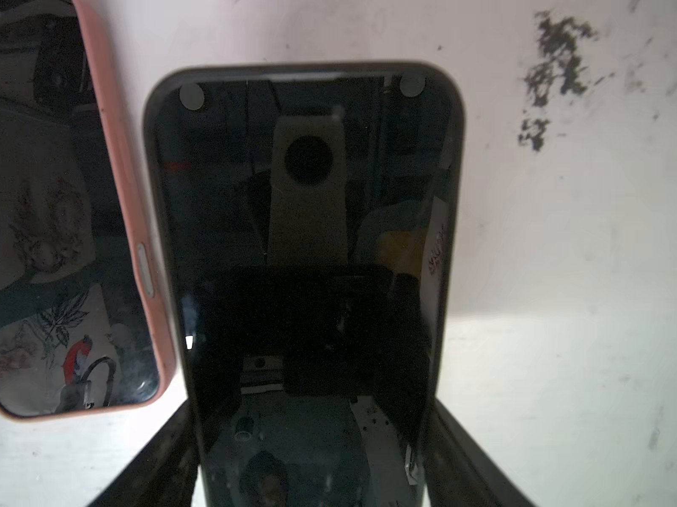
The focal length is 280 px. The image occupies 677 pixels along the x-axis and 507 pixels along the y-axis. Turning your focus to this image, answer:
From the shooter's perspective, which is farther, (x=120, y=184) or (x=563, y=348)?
(x=563, y=348)

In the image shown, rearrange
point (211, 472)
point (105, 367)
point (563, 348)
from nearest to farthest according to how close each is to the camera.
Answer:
point (211, 472)
point (105, 367)
point (563, 348)

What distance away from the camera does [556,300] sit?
135mm

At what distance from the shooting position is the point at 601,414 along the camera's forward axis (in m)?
0.147

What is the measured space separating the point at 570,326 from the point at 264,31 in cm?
17.3

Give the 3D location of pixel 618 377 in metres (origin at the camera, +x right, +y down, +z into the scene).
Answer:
(0.127, 0.053, 0.144)

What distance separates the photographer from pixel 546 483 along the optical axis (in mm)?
150

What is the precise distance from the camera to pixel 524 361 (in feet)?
0.453

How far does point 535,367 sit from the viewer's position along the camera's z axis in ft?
0.457

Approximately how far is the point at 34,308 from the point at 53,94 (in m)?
0.076

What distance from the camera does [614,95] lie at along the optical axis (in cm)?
12.3

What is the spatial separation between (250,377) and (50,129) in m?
0.108

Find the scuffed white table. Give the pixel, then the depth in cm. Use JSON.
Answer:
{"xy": [566, 263], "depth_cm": 13.2}

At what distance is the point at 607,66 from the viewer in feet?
0.396

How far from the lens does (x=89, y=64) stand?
0.089 metres

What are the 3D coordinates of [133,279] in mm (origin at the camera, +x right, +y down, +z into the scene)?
(-80, 10, 104)

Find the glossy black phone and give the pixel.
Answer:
[303,197]

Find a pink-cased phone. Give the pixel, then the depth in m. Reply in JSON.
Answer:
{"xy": [38, 220], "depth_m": 0.097}

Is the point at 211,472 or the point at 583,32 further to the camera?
the point at 583,32

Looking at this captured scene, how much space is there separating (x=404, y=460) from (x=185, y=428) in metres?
0.066
